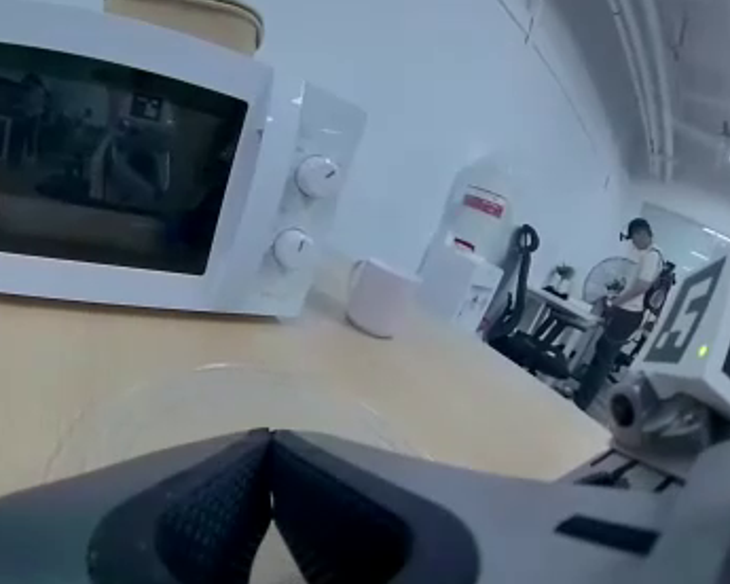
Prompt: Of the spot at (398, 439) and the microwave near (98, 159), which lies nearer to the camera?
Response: The microwave near (98, 159)

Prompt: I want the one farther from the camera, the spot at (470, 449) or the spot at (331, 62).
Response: The spot at (331, 62)

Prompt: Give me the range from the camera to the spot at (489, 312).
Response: 2192 mm

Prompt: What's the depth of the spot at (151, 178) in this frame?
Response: 212 mm

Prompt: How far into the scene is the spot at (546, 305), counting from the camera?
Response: 2574 mm

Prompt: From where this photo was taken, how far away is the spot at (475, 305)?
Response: 1645 mm

